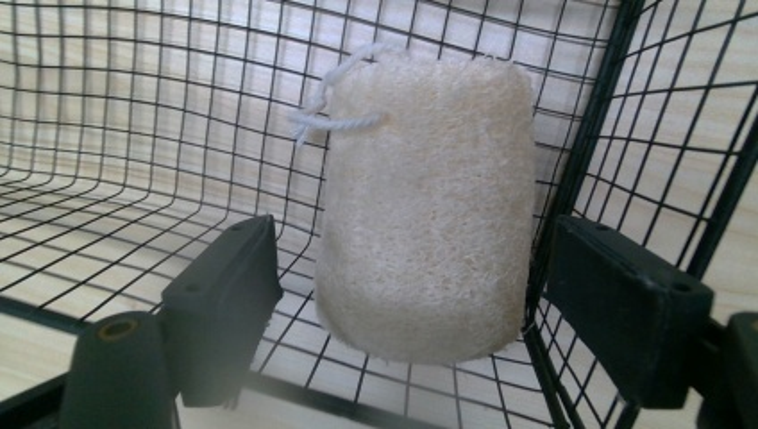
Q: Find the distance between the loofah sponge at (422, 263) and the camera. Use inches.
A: The loofah sponge at (422, 263) has a depth from the camera of 3.9in.
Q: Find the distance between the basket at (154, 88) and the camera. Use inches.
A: The basket at (154, 88) has a depth from the camera of 6.7in.
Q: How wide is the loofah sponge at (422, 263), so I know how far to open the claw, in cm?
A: A grasp on the loofah sponge at (422, 263) requires a jaw opening of about 5.4cm.
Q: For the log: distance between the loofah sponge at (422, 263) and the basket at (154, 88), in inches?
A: A string stretched from the loofah sponge at (422, 263) to the basket at (154, 88) would measure 5.8in.
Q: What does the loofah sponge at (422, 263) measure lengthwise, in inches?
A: The actual length of the loofah sponge at (422, 263) is close to 3.0in.
